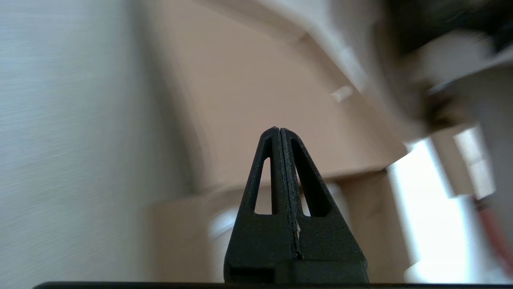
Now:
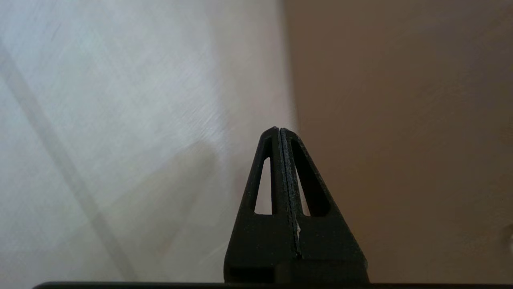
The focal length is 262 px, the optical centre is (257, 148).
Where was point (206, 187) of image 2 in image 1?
out of view
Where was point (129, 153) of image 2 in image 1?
out of view
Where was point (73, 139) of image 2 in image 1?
out of view
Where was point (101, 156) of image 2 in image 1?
out of view
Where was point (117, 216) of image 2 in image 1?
out of view
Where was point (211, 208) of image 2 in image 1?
out of view
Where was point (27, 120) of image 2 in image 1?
out of view
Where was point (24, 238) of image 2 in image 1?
out of view
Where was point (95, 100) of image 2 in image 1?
out of view
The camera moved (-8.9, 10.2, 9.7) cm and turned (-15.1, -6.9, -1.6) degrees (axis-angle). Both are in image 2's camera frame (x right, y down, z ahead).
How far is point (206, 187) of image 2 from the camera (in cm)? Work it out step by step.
In image 1: out of view, so can't triangulate
Estimated depth ≈ 18.5 cm
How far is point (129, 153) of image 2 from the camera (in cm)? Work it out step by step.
In image 1: out of view, so can't triangulate
Estimated depth ≈ 15.8 cm
